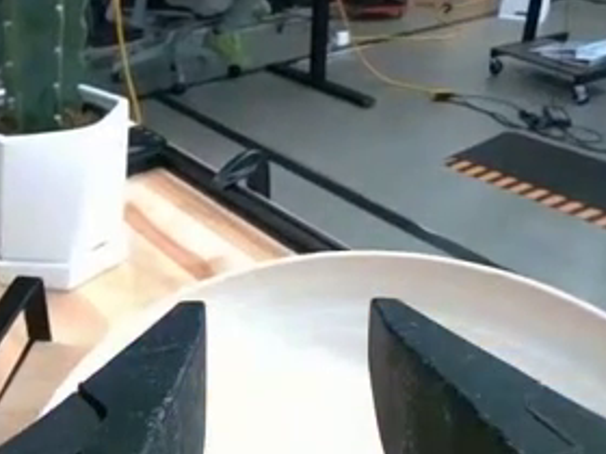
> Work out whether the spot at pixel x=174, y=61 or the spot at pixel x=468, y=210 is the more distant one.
the spot at pixel x=174, y=61
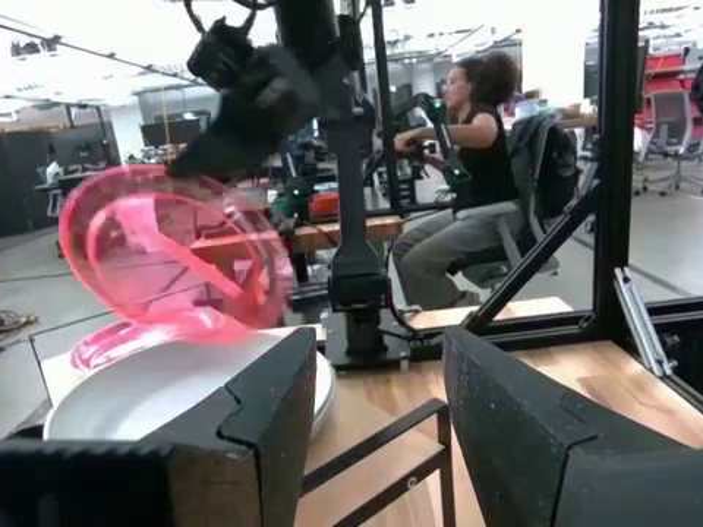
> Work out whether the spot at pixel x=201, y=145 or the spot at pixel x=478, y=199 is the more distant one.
the spot at pixel x=478, y=199
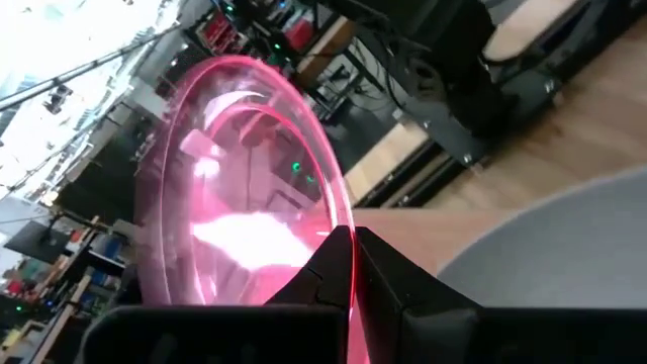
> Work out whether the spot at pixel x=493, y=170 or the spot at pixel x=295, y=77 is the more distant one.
the spot at pixel x=295, y=77
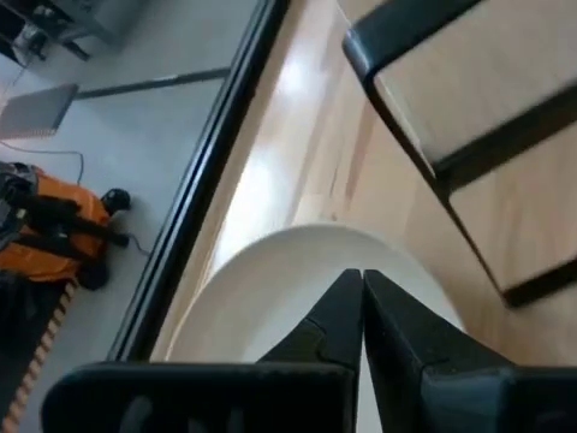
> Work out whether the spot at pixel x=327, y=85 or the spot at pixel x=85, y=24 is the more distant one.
the spot at pixel x=85, y=24
